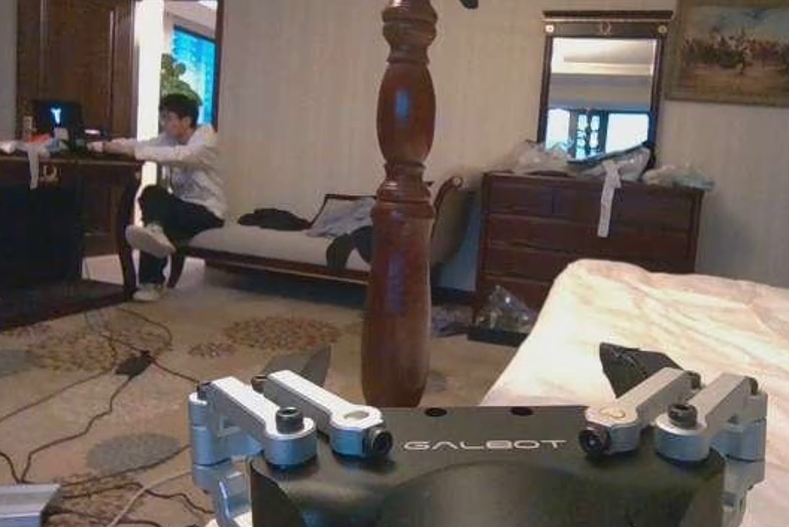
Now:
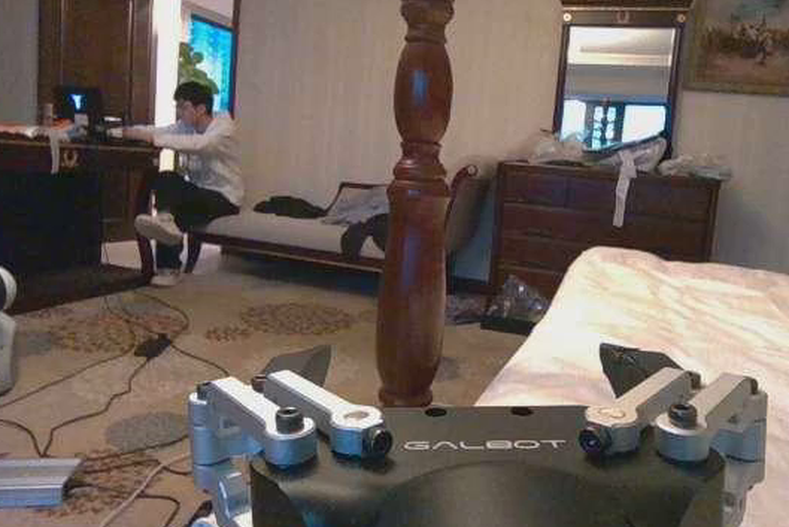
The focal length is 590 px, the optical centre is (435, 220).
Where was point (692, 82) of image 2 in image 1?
[674, 92]
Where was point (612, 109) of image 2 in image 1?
[595, 118]
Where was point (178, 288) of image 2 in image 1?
[160, 304]
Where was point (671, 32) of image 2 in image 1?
[653, 42]
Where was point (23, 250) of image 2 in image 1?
[0, 266]
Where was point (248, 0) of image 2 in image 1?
[231, 12]
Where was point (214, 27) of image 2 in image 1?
[197, 38]
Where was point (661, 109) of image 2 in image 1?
[644, 118]
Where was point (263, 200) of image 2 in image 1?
[247, 213]
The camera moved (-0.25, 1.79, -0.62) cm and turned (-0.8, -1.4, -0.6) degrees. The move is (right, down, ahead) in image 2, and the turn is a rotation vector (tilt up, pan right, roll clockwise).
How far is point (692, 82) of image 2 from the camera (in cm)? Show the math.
Same point in image 1: (674, 92)
Lens distortion: small
With the camera's turn undone = (674, 92) rotated by (0.8, 1.4, 0.6) degrees = (693, 85)
Disparity in y = 85 − 82 = 3 px, too small to triangulate
Depth ≈ 348.8 cm
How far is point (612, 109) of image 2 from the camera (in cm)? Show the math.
Same point in image 1: (595, 118)
Lens distortion: small
With the camera's turn undone = (595, 118) rotated by (0.8, 1.4, 0.6) degrees = (612, 111)
Disparity in y = 111 − 109 = 2 px, too small to triangulate
Depth ≈ 361.1 cm
